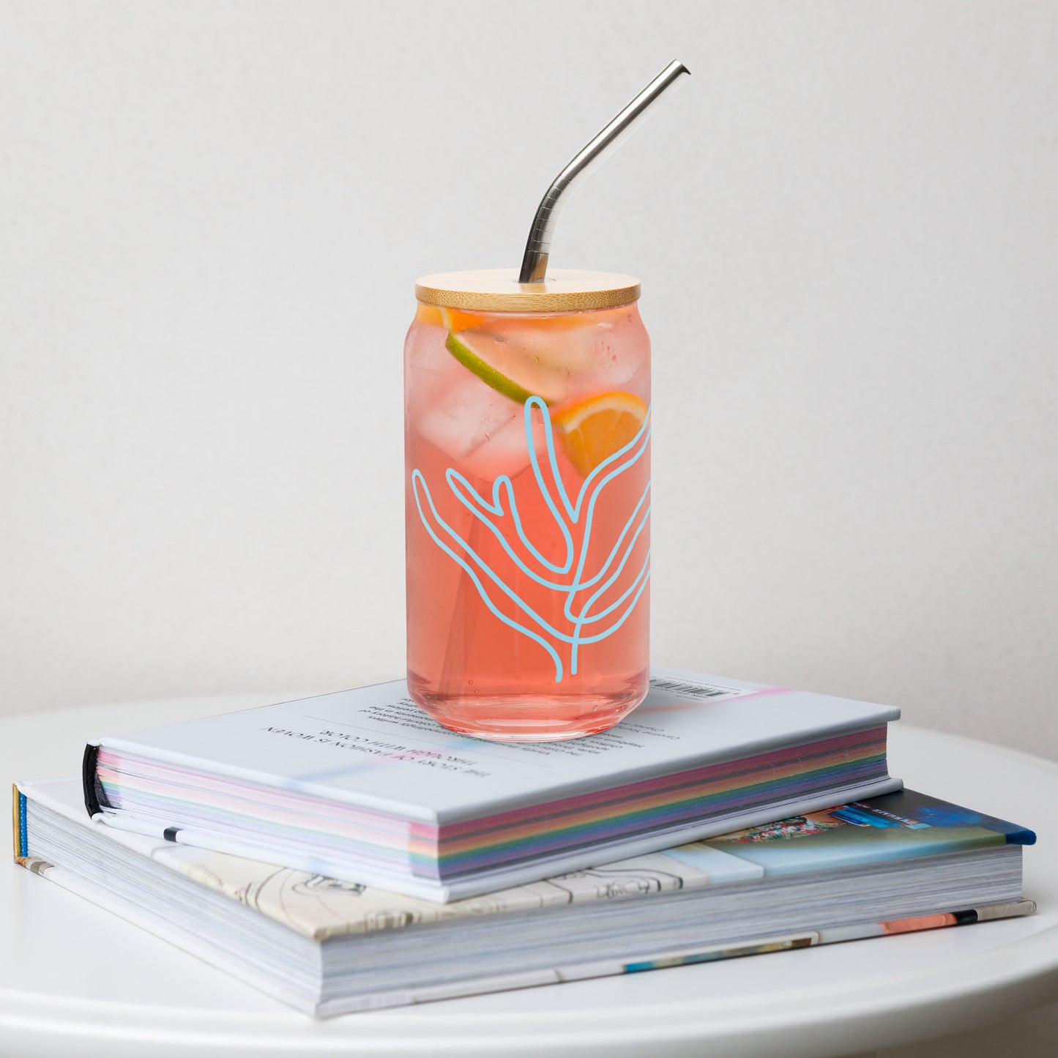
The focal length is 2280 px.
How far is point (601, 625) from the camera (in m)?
0.714
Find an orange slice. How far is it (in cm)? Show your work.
Position in the image: (599, 427)
Endpoints: (565, 446), (643, 401)
Size in the image = √((643 - 565)² + (446 - 401)²) = 90 px
Actual size ≈ 2.8 cm
Depth = focal length × actual size / size in the image = 2280 × 2.8 / 90 = 70.9 cm
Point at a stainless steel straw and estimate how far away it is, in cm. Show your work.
Position in the image: (582, 168)
Endpoints: (518, 282), (673, 59)
Size in the image = √((673 - 518)² + (282 - 59)²) = 272 px
Actual size ≈ 8.5 cm
Depth = focal length × actual size / size in the image = 2280 × 8.5 / 272 = 71.2 cm
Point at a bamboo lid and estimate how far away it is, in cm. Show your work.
Position in the image: (527, 293)
Endpoints: (415, 291), (637, 291)
Size in the image = 637 - 415 = 222 px
Actual size ≈ 6.8 cm
Depth = focal length × actual size / size in the image = 2280 × 6.8 / 222 = 69.8 cm
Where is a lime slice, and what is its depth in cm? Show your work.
Position in the image: (487, 370)
Endpoints: (444, 340), (549, 403)
Size in the image = √((549 - 444)² + (403 - 340)²) = 122 px
Actual size ≈ 3.7 cm
Depth = focal length × actual size / size in the image = 2280 × 3.7 / 122 = 69.1 cm
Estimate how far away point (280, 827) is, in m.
0.668
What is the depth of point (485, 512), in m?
0.702
